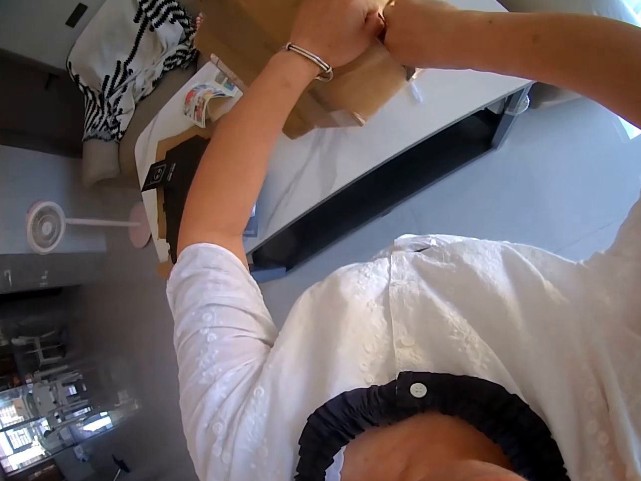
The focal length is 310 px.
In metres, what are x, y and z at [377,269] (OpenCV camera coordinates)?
(0.053, 0.027, 0.279)

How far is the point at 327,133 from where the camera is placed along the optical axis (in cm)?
70.1

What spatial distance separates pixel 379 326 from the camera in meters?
0.220

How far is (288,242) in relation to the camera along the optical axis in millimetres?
1392

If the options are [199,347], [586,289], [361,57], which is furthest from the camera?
[361,57]

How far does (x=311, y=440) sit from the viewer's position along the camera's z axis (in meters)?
0.140

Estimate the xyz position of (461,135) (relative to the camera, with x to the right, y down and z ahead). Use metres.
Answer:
(0.579, -0.459, 1.140)

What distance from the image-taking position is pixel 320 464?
128mm

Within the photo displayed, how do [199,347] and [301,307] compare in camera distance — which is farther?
[301,307]

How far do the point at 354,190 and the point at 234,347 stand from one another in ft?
3.896

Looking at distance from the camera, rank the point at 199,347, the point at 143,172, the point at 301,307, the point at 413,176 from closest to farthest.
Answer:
1. the point at 199,347
2. the point at 301,307
3. the point at 143,172
4. the point at 413,176

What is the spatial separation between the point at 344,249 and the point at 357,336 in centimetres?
124.1

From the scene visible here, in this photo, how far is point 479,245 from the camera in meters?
0.255

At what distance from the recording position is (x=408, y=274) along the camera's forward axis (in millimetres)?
266

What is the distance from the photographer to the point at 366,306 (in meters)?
0.234

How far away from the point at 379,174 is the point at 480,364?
3.931 feet

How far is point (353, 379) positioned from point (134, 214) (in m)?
2.573

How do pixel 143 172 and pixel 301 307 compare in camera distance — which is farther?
pixel 143 172

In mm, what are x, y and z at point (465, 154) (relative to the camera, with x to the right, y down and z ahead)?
(612, -385, 1174)

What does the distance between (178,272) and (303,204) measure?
503 millimetres

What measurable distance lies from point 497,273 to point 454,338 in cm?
7.2

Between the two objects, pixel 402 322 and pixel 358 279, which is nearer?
pixel 402 322

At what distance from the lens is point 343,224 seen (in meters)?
1.400
